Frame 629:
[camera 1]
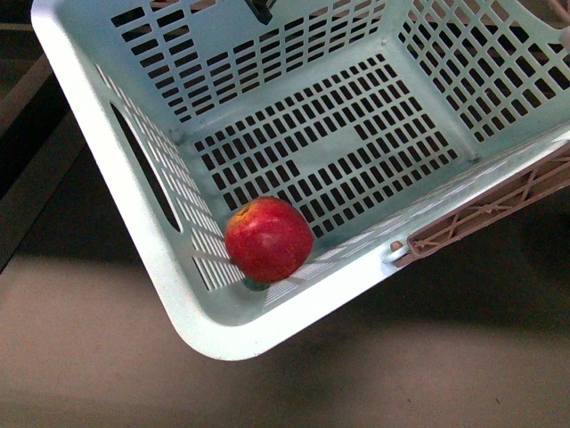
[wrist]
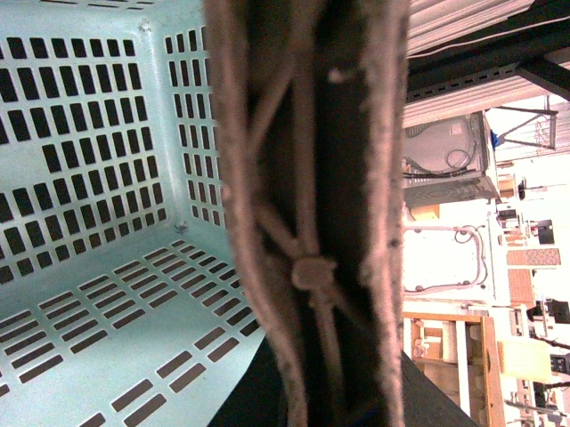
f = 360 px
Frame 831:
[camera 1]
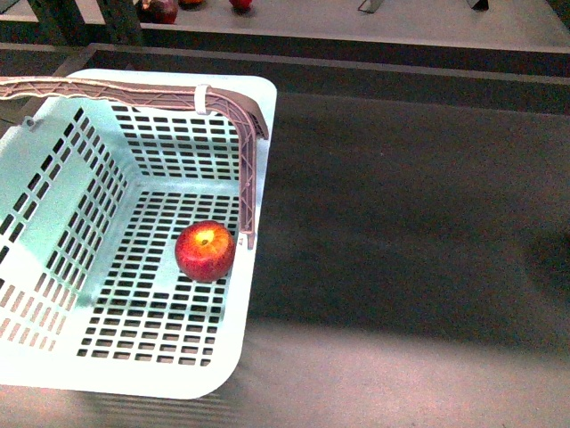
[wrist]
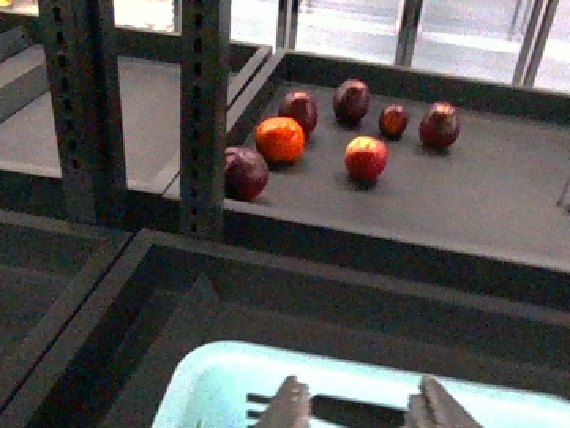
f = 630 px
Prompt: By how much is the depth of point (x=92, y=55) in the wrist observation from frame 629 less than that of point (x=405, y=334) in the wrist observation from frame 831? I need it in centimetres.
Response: 46.5 cm

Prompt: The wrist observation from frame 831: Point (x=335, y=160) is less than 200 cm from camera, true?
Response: yes

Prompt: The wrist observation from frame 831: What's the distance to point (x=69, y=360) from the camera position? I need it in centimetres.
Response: 58.7 cm

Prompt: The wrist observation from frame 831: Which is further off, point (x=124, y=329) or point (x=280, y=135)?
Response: point (x=280, y=135)

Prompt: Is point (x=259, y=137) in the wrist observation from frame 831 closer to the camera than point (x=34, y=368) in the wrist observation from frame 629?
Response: no

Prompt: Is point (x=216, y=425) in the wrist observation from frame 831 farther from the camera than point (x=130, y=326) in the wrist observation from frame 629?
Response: yes

